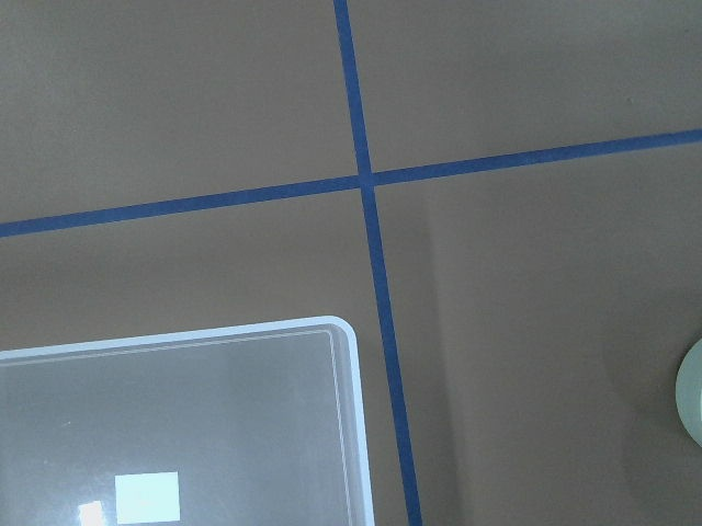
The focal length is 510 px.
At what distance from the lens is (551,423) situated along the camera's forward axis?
37.4 centimetres

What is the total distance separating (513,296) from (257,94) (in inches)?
9.48

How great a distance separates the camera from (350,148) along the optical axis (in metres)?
0.38

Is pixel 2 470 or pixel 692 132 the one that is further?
pixel 692 132

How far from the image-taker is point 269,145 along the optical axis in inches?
14.79

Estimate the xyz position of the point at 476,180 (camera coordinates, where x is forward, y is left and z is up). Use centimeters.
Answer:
(37.9, -9.3, 6.4)

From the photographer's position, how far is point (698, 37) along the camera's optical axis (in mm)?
386

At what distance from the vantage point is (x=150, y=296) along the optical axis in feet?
1.21

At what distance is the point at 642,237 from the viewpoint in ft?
1.25

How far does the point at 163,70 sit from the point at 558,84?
29.4 centimetres

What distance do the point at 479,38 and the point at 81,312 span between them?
0.36 metres

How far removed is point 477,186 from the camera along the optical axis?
0.38 meters

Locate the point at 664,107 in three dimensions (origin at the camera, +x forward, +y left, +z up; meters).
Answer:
(0.384, -0.236, 0.120)

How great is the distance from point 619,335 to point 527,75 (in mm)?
206

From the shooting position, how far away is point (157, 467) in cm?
36.3

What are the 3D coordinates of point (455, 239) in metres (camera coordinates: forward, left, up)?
(0.377, -0.077, 0.020)

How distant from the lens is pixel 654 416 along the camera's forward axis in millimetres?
376

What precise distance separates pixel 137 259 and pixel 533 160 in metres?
0.30

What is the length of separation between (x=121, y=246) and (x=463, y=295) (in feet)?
0.83
